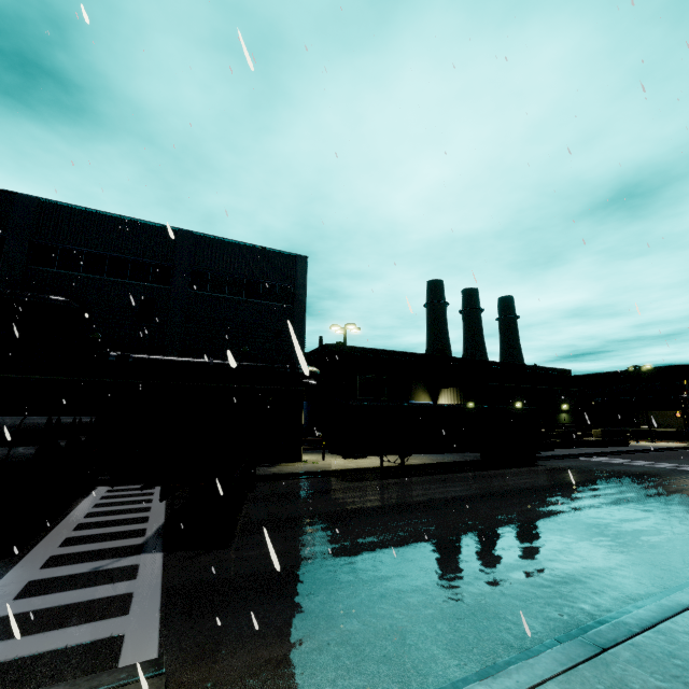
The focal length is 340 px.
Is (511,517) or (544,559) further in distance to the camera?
(511,517)

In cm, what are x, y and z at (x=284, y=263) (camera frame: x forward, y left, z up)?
(2555, 443, 603)

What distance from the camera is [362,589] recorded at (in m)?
6.50

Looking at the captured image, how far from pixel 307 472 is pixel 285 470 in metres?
1.31

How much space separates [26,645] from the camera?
4859mm

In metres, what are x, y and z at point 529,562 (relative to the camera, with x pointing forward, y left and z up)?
(7.75, -4.15, -4.90)

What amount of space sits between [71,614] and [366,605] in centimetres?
486

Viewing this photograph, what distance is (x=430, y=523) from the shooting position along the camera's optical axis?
1058cm

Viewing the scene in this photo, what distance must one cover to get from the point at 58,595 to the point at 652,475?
27.1 metres

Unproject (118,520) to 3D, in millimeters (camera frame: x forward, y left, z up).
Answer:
(10773, 7053, -5505)

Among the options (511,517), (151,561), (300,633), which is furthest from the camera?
(511,517)

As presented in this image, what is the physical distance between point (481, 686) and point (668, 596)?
4.31 meters

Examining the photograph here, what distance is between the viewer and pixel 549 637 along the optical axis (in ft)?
16.7

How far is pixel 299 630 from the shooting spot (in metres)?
5.23

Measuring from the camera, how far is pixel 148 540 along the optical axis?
9000mm

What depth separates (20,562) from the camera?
7633mm

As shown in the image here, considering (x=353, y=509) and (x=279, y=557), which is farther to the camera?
(x=353, y=509)

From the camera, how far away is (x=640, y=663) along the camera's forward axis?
416cm

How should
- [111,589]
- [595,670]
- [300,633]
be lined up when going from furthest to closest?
[111,589] > [300,633] > [595,670]

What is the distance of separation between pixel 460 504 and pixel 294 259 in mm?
19692

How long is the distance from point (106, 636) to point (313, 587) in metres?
3.30

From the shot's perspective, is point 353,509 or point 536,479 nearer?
point 353,509

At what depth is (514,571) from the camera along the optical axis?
7.30 metres
